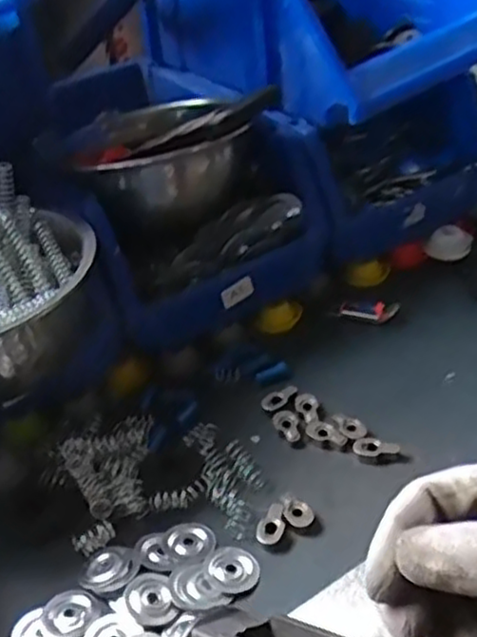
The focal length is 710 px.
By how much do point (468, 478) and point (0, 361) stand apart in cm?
33.8

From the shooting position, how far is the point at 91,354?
1.849ft

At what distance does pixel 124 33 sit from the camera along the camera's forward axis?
80.5cm

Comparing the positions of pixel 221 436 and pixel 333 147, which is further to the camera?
pixel 333 147

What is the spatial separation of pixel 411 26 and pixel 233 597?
0.54 m

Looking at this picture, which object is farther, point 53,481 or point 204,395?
point 204,395

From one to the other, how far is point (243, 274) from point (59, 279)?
159 mm

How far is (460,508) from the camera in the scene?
0.841 ft

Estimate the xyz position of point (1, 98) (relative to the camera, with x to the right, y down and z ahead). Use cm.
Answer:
(-19.6, -18.0, 60.6)

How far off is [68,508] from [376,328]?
0.31 metres

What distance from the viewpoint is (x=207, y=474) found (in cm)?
50.0

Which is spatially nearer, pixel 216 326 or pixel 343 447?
pixel 343 447

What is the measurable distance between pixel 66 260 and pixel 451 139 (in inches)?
15.54

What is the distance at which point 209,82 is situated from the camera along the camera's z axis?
70.8cm

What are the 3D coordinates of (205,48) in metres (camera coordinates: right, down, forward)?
(-0.031, -0.252, 0.699)

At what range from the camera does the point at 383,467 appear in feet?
1.62

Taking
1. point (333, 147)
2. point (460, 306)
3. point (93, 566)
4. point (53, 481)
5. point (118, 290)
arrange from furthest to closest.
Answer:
point (333, 147) → point (460, 306) → point (118, 290) → point (53, 481) → point (93, 566)

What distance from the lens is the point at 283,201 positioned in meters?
0.61

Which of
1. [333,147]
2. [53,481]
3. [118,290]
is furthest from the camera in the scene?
[333,147]

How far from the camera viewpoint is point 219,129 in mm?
546

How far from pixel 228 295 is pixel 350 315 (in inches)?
4.69

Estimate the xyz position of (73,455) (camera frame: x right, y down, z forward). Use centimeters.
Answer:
(-12.1, 10.1, 51.3)

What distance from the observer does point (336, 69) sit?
0.57m
